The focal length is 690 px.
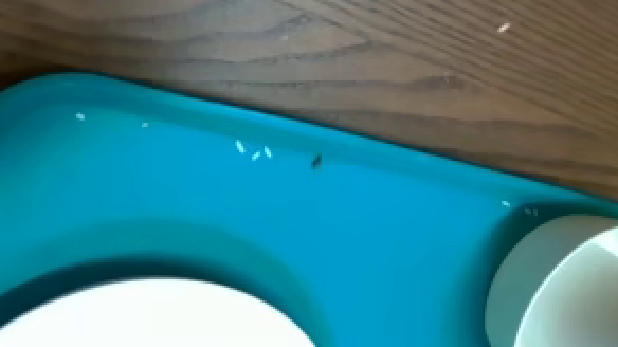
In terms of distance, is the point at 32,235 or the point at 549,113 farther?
the point at 549,113

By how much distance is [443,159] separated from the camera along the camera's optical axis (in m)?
0.325

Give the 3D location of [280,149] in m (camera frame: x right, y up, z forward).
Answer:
(-0.012, 0.011, 0.305)

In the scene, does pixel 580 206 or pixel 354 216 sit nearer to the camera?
pixel 354 216

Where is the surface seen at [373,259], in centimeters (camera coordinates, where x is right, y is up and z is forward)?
(3.2, -4.2, 33.8)

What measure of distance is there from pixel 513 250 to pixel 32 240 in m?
0.232

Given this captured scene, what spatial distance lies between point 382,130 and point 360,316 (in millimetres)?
96

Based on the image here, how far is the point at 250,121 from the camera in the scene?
0.957 ft

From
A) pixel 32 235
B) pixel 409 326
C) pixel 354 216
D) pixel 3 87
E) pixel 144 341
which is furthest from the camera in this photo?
pixel 409 326

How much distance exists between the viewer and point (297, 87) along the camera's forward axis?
301 millimetres

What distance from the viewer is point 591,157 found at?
0.365 m

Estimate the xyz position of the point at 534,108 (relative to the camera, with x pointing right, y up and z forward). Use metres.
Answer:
(0.115, 0.033, 0.343)

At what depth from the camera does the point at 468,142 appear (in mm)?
337

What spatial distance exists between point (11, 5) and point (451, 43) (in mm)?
185

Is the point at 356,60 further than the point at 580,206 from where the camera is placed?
No

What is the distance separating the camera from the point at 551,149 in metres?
0.355

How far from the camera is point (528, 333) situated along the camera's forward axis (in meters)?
0.337

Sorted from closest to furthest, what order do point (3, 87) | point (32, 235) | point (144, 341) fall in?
point (3, 87) < point (32, 235) < point (144, 341)

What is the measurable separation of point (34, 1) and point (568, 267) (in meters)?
0.261

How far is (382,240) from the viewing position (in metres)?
0.337

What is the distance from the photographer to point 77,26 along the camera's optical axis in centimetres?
26.6

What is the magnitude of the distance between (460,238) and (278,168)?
10.8 cm

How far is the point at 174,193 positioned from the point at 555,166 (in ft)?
0.655
